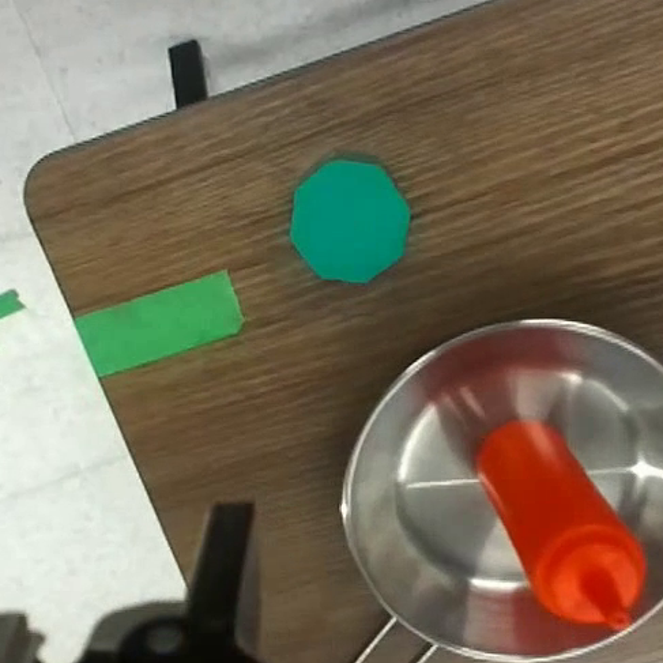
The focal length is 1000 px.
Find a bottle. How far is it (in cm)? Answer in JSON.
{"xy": [556, 515], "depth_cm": 31.8}
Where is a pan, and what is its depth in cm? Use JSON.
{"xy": [424, 489], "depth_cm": 39.1}
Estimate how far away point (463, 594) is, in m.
0.400
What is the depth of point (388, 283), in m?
0.371
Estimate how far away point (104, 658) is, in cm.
11.8
